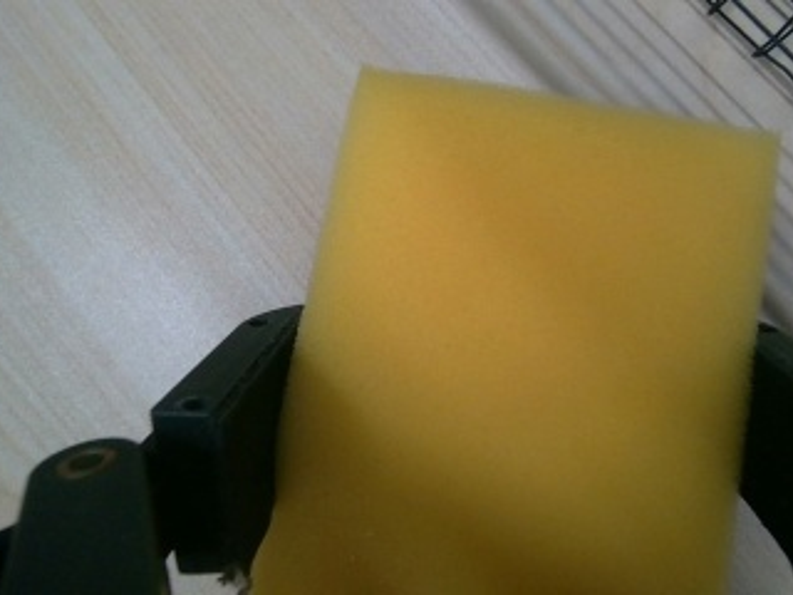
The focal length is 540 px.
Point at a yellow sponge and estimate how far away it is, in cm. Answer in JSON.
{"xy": [511, 422], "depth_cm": 7.9}
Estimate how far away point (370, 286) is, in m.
0.081
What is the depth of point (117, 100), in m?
0.121
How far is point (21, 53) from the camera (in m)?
0.124
